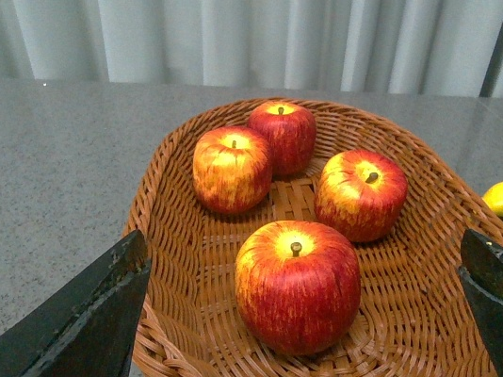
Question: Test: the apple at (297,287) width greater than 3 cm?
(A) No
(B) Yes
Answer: B

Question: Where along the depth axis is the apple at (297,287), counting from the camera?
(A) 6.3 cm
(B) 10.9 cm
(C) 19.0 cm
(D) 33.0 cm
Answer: C

